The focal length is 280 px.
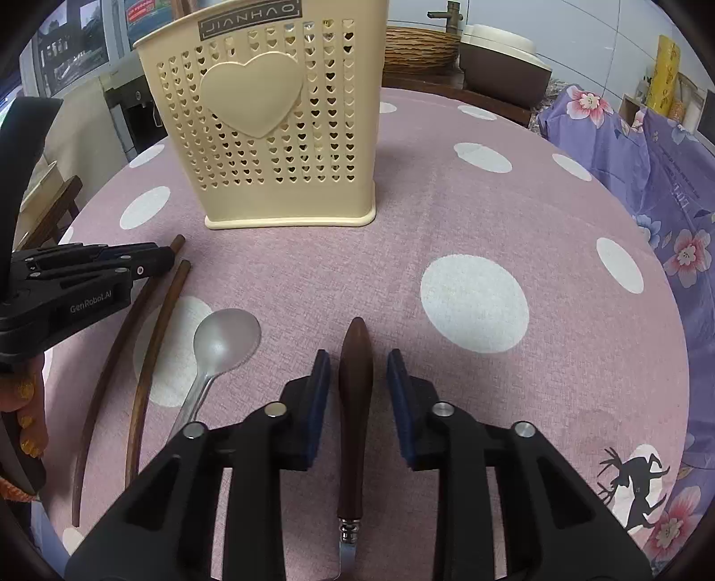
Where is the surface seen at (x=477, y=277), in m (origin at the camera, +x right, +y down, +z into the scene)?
(0.075, -0.007, 0.161)

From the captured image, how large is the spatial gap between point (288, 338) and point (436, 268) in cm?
9.7

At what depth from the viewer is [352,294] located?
6.03 inches

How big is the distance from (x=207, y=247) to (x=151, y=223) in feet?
0.307

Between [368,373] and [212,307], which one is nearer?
[368,373]

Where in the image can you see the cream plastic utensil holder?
(277, 130)

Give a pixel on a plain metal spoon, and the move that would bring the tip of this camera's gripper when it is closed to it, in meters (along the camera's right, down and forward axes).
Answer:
(215, 353), offset (-0.076, -0.002, -0.001)

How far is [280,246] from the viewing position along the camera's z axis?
175mm

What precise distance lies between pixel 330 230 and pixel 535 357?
0.152 m

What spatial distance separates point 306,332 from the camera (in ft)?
0.457

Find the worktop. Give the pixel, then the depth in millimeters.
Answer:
(559, 215), 206 millimeters

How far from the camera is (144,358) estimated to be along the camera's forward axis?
125mm

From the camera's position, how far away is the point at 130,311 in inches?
5.58

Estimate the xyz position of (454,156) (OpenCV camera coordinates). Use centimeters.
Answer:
(10.1, -14.0, 25.5)

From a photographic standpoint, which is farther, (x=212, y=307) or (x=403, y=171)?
(x=403, y=171)

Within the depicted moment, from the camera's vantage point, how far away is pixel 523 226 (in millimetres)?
192

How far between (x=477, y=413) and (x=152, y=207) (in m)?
0.321

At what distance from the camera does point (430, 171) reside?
0.233 m

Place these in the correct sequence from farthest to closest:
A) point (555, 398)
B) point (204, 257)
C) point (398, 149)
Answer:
point (398, 149) > point (204, 257) > point (555, 398)

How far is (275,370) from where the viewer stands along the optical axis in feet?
0.416
